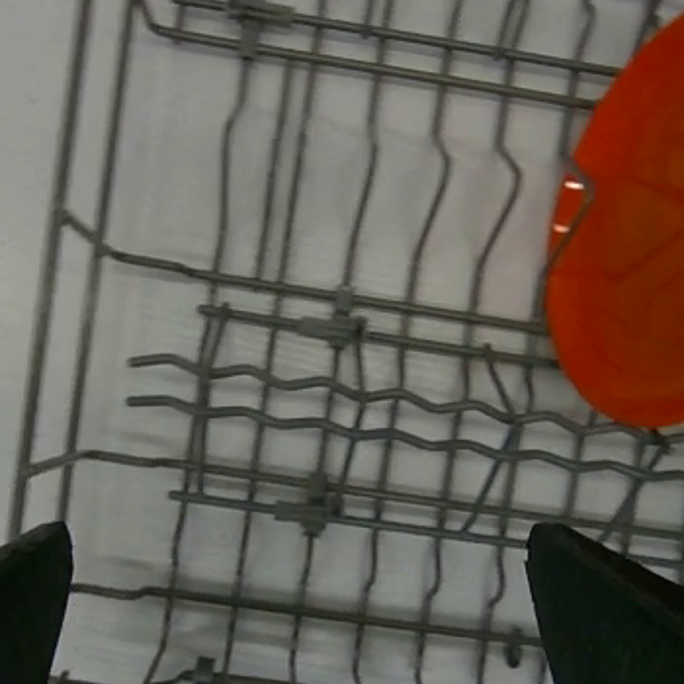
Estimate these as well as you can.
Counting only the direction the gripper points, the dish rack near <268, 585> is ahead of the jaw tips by 94 millimetres.
